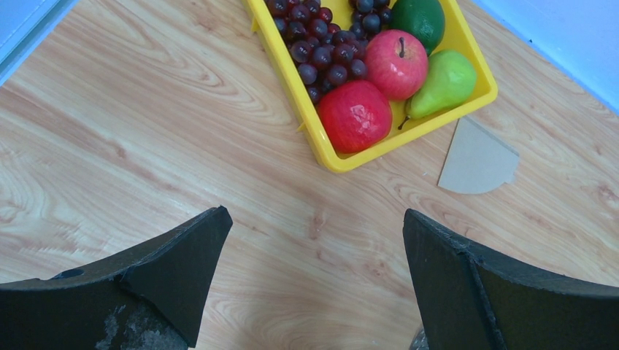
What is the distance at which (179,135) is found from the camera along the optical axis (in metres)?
0.322

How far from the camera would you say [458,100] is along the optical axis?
36.8 centimetres

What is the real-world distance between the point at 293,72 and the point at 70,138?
21.8 cm

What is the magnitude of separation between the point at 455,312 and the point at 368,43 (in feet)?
1.040

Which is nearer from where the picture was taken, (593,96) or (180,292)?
(180,292)

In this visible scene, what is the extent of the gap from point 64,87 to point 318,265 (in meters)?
0.306

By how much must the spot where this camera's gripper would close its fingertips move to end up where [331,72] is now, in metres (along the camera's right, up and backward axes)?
(0.017, 0.119, -0.156)

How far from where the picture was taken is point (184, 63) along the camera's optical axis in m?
0.335

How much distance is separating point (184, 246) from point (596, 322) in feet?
0.340

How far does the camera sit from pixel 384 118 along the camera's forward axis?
312 millimetres

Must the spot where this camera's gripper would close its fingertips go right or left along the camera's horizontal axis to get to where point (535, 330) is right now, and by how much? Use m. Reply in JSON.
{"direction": "right", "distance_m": 0.044}

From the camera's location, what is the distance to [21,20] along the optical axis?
0.981ft

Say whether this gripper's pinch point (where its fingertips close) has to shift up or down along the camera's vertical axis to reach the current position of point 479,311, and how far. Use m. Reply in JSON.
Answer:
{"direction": "down", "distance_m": 0.017}

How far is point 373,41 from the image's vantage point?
0.343 metres

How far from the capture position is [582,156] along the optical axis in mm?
501

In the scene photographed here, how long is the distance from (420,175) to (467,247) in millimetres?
319

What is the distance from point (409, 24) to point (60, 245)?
0.422 m

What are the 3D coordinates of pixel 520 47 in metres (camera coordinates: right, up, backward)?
(0.328, 0.208, -0.498)

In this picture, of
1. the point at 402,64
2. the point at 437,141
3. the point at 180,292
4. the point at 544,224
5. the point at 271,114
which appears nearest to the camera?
the point at 180,292

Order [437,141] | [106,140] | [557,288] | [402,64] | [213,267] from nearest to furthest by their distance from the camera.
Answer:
[557,288]
[213,267]
[106,140]
[402,64]
[437,141]

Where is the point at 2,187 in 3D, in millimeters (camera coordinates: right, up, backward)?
(-271, -8, -271)

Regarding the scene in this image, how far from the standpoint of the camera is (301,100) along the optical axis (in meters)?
0.301

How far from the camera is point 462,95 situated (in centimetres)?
36.3

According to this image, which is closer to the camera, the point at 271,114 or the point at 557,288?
the point at 557,288

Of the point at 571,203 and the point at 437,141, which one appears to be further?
the point at 571,203

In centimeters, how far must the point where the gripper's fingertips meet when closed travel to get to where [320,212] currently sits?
20.6

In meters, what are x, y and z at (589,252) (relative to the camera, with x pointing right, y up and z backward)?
(0.415, -0.114, -0.472)
